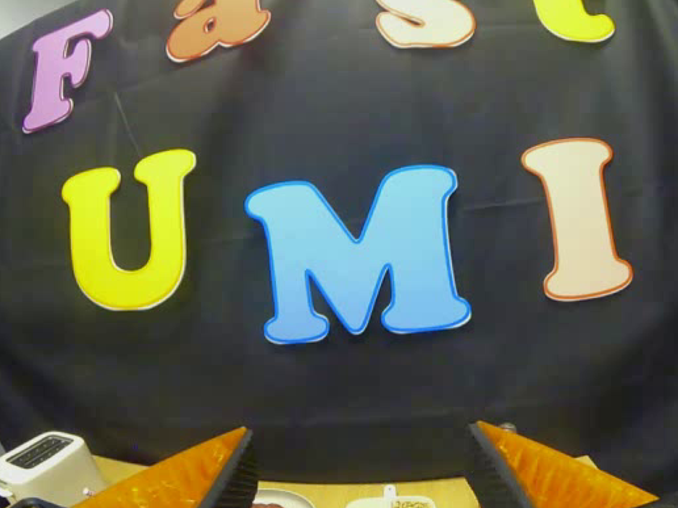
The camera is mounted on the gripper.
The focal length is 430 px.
Operator: What is the depth value of the white toaster at (x=40, y=462)? Give it in cm. Use a full sentence.
Robot: In camera coordinates, the white toaster at (x=40, y=462) has a depth of 54.2 centimetres.
Operator: how far is the white toaster at (x=40, y=462) from the surface at (x=676, y=448) in real life
Give it in cm. Use a full sentence.
Robot: Measured in 3D, the distance from the surface at (x=676, y=448) to the white toaster at (x=40, y=462) is 121.6 centimetres.
Operator: Depth estimate for the surface at (x=19, y=100), please. Give it in cm. Use a full sentence.
Robot: The surface at (x=19, y=100) sits 85.0 centimetres from the camera.
Operator: Say the depth of the surface at (x=292, y=204). Give it in cm. Use a full sentence.
Robot: The camera is separated from the surface at (x=292, y=204) by 69.4 centimetres.
Operator: Let me know the depth of the surface at (x=676, y=448). Give it in cm. Use a full sentence.
Robot: The camera sees the surface at (x=676, y=448) at a depth of 58.2 centimetres.
Operator: If I'm looking through this camera, how far away is the surface at (x=134, y=277)? Give it in cm. Use a full sentence.
Robot: By my estimate, the surface at (x=134, y=277) is 76.6 centimetres from the camera.
